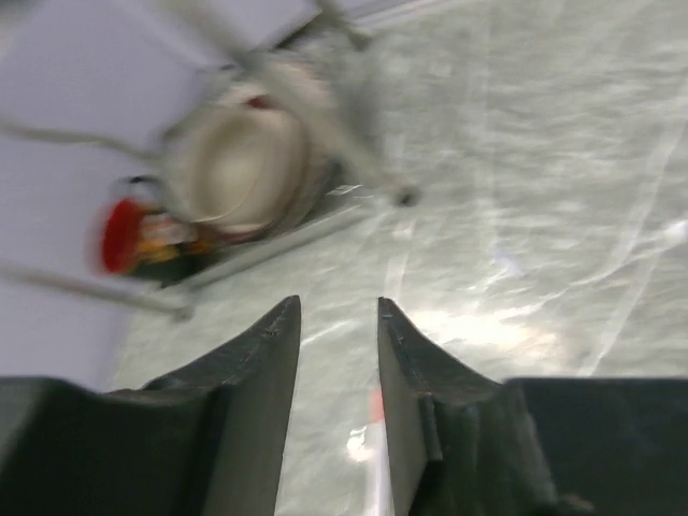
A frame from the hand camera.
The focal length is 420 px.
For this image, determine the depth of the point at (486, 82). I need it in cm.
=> 44.6 cm.
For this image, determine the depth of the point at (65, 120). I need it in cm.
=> 65.2 cm.
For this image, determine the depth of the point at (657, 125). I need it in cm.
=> 34.0 cm.
